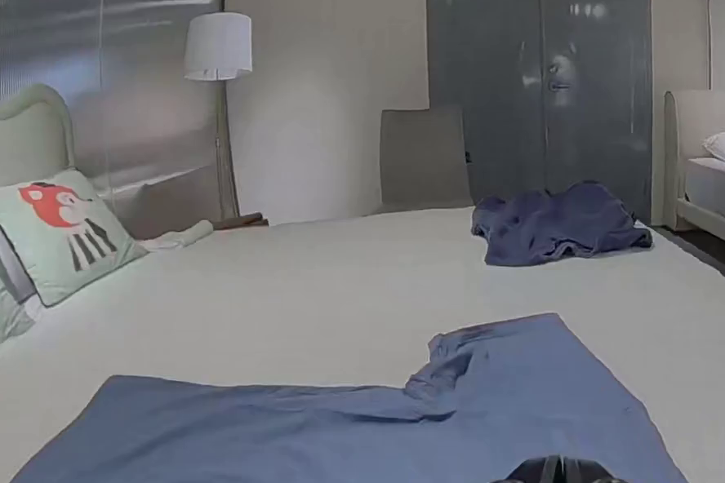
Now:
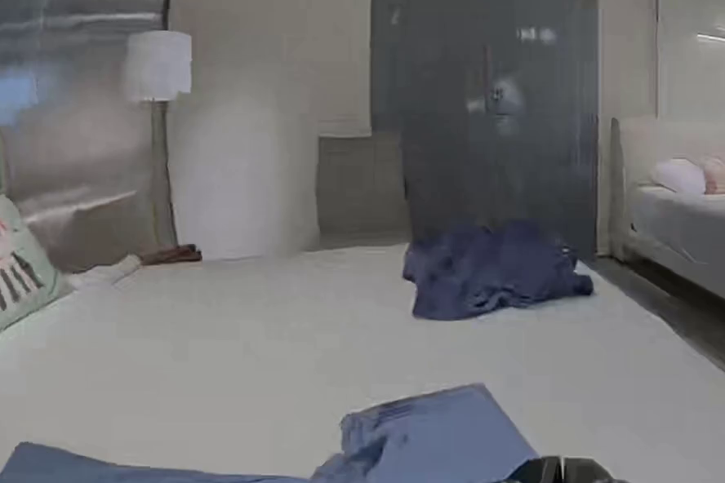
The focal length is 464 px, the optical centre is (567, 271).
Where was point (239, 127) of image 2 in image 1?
[300, 104]
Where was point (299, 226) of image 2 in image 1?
[363, 195]
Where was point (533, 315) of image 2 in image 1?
[598, 263]
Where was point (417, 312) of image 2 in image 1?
[489, 260]
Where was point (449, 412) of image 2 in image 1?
[526, 335]
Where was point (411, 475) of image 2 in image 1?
[496, 381]
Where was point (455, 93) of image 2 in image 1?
[512, 68]
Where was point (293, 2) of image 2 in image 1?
out of view
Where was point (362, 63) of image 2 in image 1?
[420, 40]
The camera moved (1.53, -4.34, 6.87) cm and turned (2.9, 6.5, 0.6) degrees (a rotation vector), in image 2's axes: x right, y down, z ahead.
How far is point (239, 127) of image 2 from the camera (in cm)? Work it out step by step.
Match in image 1: (300, 104)
Lens distortion: too large to triangulate
Depth ≈ 225.0 cm
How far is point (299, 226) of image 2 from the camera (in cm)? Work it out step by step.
Match in image 1: (363, 195)
Lens distortion: too large to triangulate
Depth ≈ 253.4 cm
